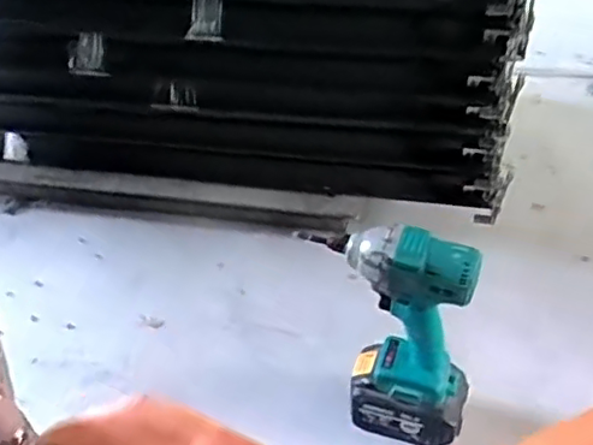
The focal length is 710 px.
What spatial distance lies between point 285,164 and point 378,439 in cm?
44.9

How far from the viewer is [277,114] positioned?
104.2 centimetres

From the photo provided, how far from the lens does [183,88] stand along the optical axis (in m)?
1.033

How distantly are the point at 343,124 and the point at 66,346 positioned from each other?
19.29 inches

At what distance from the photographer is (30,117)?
3.749 feet

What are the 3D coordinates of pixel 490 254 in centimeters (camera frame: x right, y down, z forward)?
(27.7, 4.5, 102.3)

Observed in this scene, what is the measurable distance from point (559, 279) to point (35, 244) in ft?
2.592

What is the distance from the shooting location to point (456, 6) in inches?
32.66

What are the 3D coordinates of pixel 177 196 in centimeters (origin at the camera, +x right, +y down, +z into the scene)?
(-18.7, -4.1, 110.6)

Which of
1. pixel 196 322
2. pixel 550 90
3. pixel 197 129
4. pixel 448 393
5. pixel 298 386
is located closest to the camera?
pixel 448 393

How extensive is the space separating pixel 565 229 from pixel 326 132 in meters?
0.396

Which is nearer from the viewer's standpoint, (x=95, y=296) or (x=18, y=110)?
(x=95, y=296)

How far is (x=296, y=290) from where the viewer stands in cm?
101.5

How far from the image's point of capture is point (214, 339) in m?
0.951

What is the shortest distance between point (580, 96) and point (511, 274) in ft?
1.967

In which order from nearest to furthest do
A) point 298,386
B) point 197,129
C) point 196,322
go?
point 298,386, point 196,322, point 197,129

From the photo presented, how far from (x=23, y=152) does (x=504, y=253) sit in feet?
2.582

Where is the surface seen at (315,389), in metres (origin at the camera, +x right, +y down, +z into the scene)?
(0.023, 0.204, 0.872)

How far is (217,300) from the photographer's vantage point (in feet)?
3.345

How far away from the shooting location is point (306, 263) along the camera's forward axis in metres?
1.053

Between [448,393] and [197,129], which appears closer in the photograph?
[448,393]

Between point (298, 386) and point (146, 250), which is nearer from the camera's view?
point (298, 386)

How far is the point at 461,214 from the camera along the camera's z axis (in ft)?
3.456
